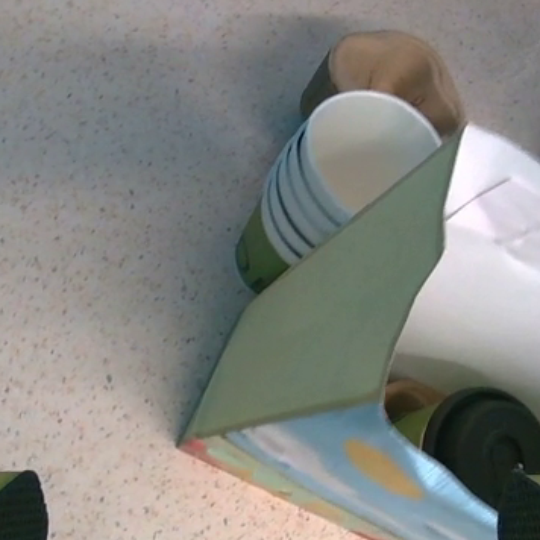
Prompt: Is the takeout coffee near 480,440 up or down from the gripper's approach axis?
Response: down

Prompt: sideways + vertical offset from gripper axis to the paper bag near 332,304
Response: right by 2.4 centimeters and down by 4.4 centimeters

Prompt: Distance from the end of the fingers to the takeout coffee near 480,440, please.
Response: 27.6 centimeters

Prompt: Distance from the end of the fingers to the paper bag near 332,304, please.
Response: 15.6 centimeters

